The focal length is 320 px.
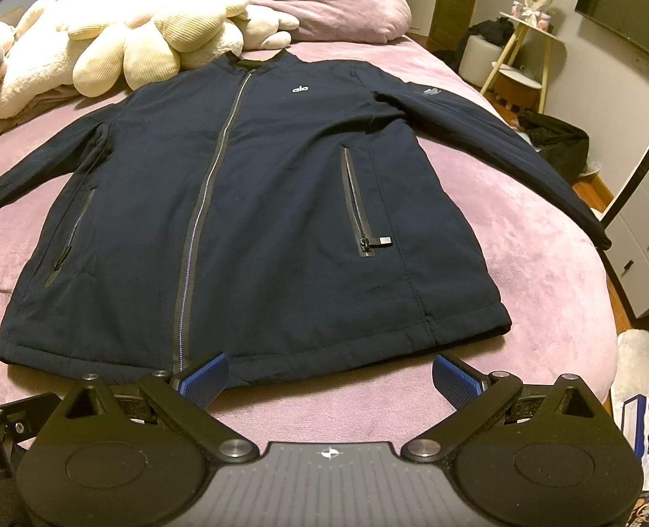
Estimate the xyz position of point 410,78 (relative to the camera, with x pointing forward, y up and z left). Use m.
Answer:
(0.636, 0.433, -0.195)

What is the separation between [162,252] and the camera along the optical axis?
28.5 centimetres

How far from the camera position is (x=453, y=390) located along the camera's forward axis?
0.336 ft

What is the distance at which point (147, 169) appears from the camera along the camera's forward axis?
369mm

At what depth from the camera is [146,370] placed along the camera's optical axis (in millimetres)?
223

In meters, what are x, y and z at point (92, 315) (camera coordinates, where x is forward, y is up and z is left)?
(0.237, -0.045, 0.216)

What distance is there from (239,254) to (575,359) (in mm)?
372

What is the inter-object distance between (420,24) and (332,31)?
3.103m

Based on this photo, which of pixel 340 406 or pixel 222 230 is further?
pixel 222 230

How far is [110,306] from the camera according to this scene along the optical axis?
244 mm

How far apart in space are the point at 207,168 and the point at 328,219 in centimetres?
17.6

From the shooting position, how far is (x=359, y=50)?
0.758m

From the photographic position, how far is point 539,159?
468 millimetres

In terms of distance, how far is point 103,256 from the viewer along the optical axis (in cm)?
27.4

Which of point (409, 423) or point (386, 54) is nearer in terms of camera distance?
point (409, 423)

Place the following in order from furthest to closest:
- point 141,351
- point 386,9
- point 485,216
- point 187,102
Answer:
point 386,9
point 187,102
point 485,216
point 141,351

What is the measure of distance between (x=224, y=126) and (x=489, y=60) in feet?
7.279
